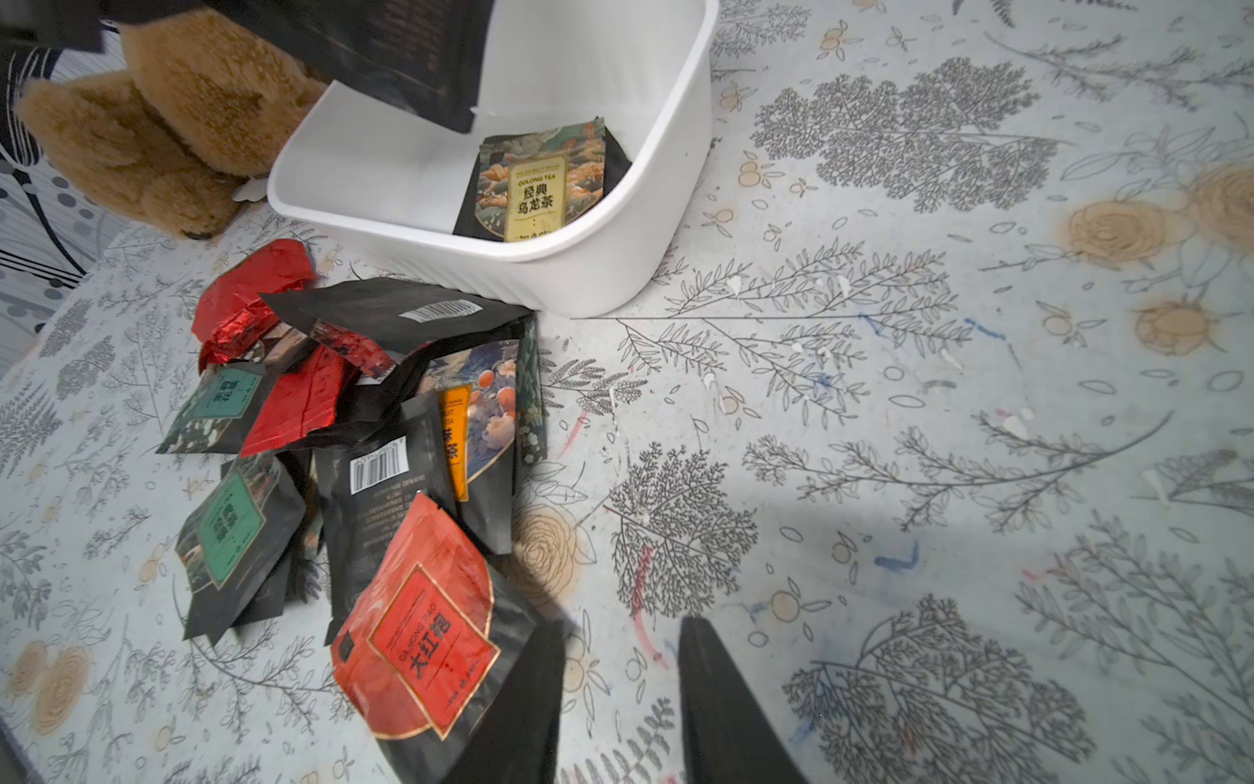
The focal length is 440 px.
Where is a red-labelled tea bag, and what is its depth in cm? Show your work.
Pixel: (232, 314)
Edge pixels: (222, 274), (271, 327)
Size in pixels = √((271 - 222)² + (327 - 274)²) = 72 px
True size ≈ 4.7 cm
Distance = focal length × true size / size in pixels = 440 × 4.7 / 72 = 28.7 cm
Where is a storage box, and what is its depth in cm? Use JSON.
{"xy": [372, 172], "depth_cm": 30.0}
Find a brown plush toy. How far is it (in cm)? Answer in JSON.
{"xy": [154, 134], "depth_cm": 34.0}
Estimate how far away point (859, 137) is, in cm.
21.5
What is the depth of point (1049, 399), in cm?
15.0
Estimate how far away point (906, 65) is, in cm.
22.3
